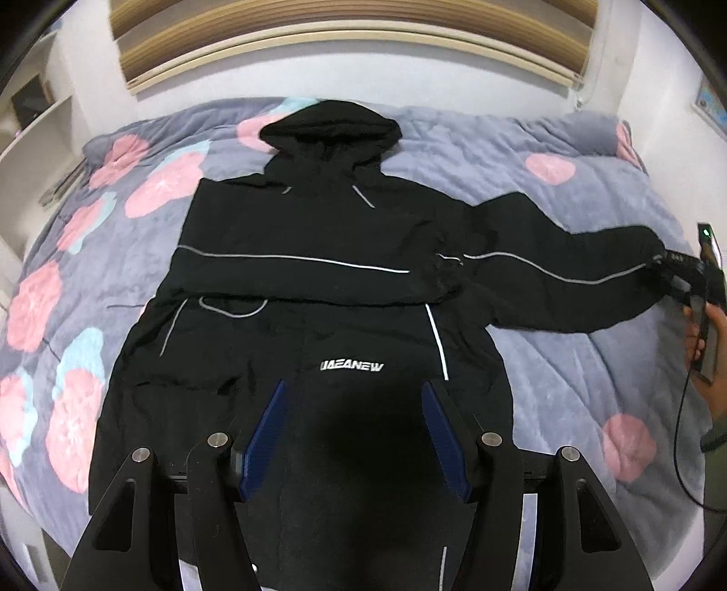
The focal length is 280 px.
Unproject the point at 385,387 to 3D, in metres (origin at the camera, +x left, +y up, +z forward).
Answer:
(-0.028, -0.080, 0.283)

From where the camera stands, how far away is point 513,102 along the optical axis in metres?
0.552

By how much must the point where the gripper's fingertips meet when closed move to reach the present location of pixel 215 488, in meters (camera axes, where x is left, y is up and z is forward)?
(0.036, -0.011, -0.076)

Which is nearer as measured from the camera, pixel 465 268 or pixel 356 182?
pixel 465 268

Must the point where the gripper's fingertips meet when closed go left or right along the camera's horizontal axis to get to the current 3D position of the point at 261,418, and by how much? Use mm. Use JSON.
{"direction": "left", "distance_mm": 33}

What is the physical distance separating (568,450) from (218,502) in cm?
10.2

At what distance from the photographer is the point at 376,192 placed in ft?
1.470

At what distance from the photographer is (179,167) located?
1.781 feet

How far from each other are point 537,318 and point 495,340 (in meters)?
0.070

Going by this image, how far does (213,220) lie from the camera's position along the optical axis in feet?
1.352

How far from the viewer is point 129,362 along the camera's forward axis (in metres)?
0.299

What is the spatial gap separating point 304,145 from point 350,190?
0.179m

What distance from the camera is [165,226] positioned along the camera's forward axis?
1.507 ft

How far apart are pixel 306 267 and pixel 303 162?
247 mm

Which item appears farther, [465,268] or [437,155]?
[437,155]

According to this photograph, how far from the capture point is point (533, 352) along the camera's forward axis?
34.3cm

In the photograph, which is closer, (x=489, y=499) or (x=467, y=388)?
(x=489, y=499)

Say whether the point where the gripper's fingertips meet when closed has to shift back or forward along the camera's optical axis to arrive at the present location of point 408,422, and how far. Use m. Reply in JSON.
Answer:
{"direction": "forward", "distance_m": 0.125}

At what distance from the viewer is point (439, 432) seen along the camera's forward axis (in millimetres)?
91

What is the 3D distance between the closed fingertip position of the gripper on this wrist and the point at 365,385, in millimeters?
161

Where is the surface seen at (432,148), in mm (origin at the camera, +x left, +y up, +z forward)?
(-167, 361, 541)

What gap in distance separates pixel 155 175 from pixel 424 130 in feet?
2.295

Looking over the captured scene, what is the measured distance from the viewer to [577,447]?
27.0 centimetres

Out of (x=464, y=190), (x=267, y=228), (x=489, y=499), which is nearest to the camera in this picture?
(x=489, y=499)

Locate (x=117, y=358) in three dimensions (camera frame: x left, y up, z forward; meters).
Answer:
(0.353, -0.072, 0.297)

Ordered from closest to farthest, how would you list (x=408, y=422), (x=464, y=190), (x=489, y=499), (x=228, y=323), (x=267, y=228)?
1. (x=489, y=499)
2. (x=408, y=422)
3. (x=228, y=323)
4. (x=267, y=228)
5. (x=464, y=190)

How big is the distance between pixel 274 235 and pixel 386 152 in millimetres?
326
